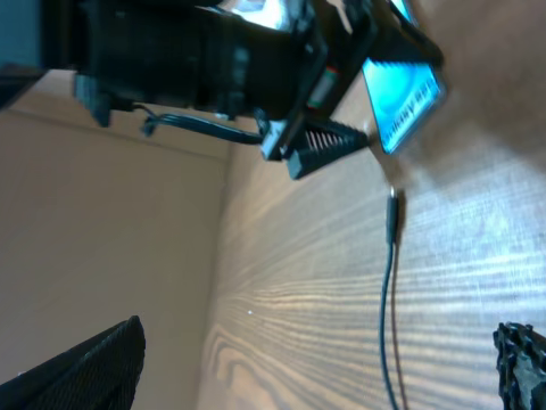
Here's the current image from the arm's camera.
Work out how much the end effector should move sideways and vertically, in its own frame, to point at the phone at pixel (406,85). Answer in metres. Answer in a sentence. It's 0.06 metres to the right and 0.04 metres up in the gripper's frame.
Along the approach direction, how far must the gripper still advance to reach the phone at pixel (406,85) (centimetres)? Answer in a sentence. The remaining forward travel before the fingers are even with the phone at pixel (406,85) is 22 centimetres.
